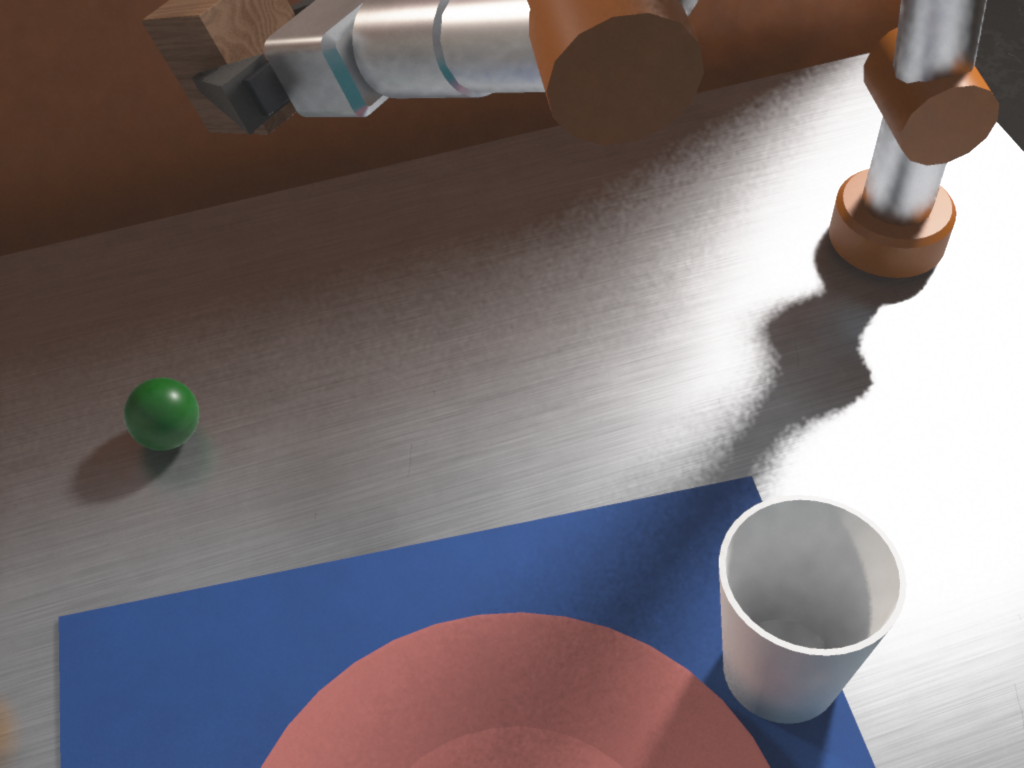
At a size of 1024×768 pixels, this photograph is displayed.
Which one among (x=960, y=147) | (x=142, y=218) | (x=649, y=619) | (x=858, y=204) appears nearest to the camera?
(x=649, y=619)

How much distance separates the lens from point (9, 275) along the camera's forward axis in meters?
0.870

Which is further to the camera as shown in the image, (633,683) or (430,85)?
(633,683)

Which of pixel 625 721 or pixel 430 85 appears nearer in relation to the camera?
pixel 430 85

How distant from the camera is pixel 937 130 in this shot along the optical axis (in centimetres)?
76.4

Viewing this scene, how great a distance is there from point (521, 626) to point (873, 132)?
1.595ft

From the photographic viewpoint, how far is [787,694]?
62.3 centimetres

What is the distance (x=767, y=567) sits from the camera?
2.164 ft

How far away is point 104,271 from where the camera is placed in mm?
871

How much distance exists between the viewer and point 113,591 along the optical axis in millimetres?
716

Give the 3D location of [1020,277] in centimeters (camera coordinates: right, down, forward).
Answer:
(33.3, -7.0, 85.5)

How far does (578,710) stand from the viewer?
0.657 meters

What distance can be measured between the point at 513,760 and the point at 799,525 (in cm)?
18.2

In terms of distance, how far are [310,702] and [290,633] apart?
0.186 ft

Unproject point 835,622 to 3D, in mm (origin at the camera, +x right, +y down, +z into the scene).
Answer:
(166, 122, 668)

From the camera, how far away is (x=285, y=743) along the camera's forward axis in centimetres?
63.5

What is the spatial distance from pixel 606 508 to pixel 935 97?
0.983ft
